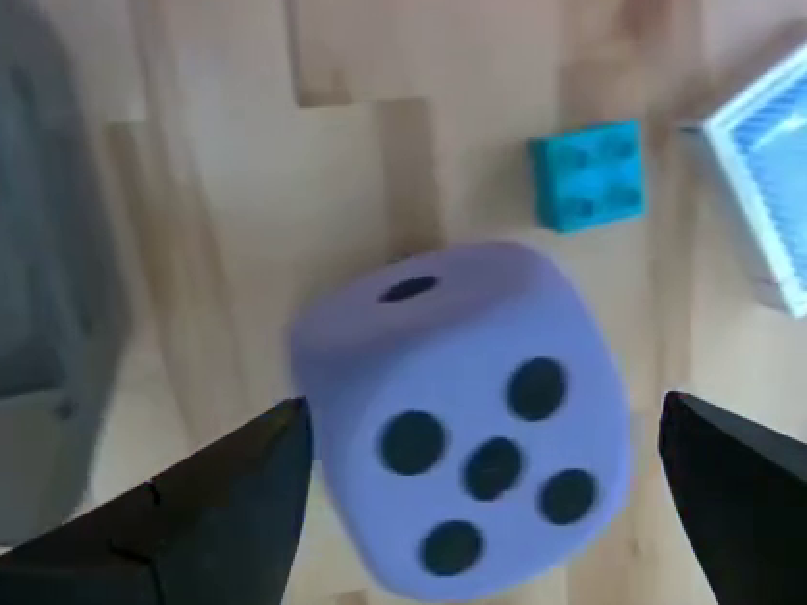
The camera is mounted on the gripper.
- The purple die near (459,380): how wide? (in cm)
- The purple die near (459,380): about 7.6 cm.
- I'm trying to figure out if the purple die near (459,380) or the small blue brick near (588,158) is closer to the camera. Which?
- I'd say the purple die.
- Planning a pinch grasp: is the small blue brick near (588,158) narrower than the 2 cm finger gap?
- nope
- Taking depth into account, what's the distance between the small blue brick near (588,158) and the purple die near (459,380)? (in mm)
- About 97 mm, straight-line.
